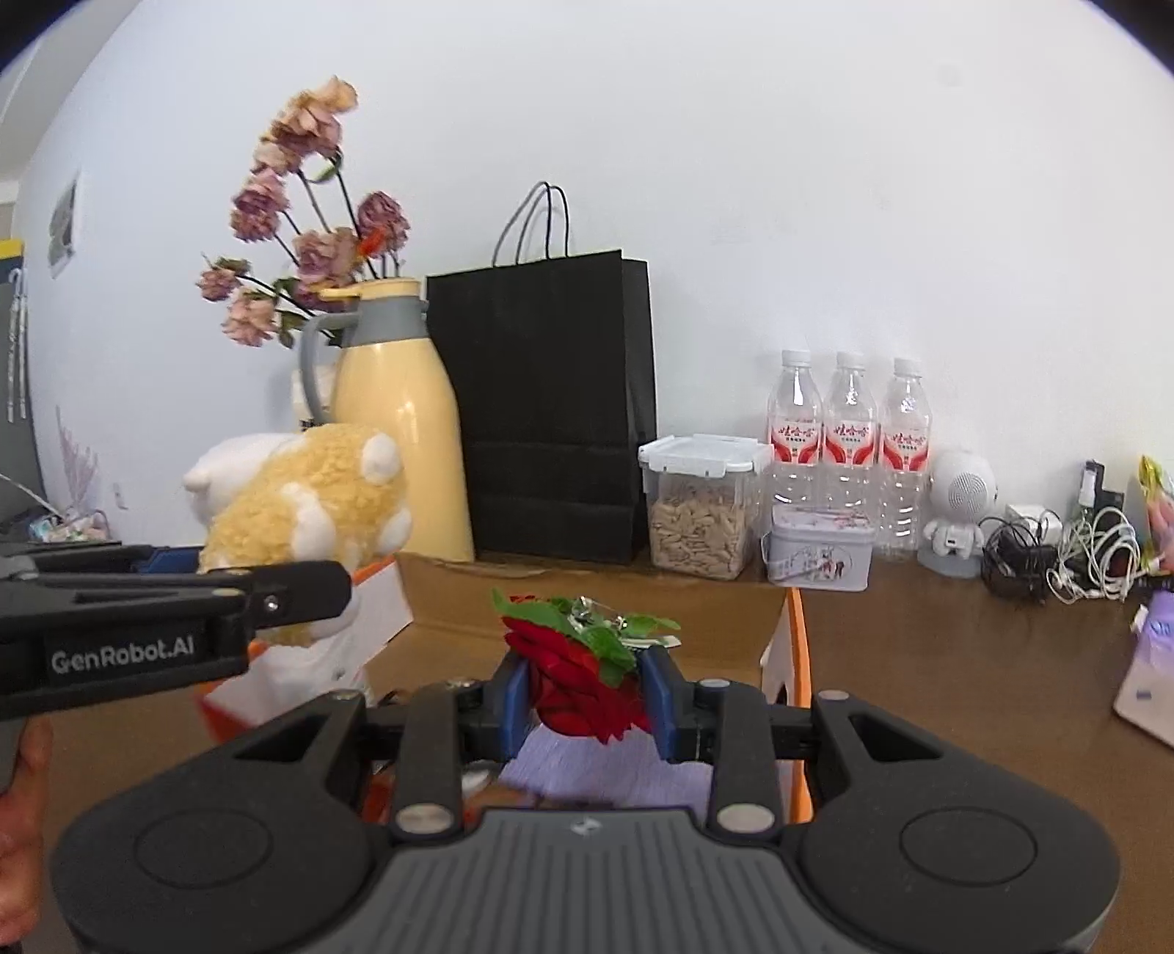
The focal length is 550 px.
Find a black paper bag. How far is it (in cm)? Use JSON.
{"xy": [544, 346], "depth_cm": 55.1}
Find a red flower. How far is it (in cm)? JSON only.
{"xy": [572, 704], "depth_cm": 13.1}
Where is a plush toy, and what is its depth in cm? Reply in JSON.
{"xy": [323, 492], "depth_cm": 17.1}
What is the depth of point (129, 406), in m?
1.070
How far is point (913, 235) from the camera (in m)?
0.469
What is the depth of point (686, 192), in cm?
54.1
